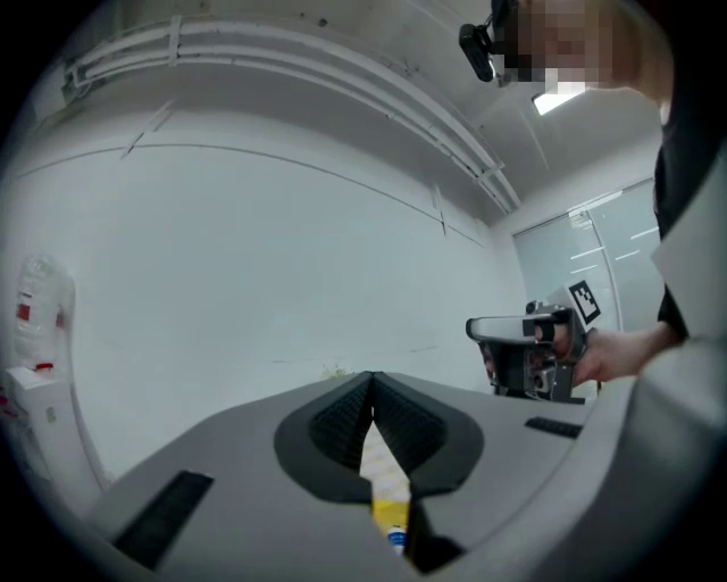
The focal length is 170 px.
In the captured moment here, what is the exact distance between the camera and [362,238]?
38.06 inches

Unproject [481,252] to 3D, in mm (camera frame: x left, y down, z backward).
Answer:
(-1365, -433, -1780)

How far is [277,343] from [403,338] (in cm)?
66.0

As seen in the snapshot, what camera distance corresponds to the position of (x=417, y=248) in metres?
1.187

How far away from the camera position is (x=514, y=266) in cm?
186.4

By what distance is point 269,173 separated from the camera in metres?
0.763

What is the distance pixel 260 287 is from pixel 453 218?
1.832 m

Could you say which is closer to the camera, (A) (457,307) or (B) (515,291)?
(A) (457,307)

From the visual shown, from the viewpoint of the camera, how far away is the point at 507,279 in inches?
76.00

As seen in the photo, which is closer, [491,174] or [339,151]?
[339,151]

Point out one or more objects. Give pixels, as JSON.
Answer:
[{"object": "yellow box", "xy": [389, 507]}]

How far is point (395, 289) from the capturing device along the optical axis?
1.002 metres

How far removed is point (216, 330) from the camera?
1.756 ft

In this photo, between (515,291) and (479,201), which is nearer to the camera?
(515,291)

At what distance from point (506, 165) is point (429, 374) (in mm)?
3142

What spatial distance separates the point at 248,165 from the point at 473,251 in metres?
2.062

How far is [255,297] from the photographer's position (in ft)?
2.089

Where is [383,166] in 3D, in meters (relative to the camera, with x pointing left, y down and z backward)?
(-0.155, -1.052, -1.278)
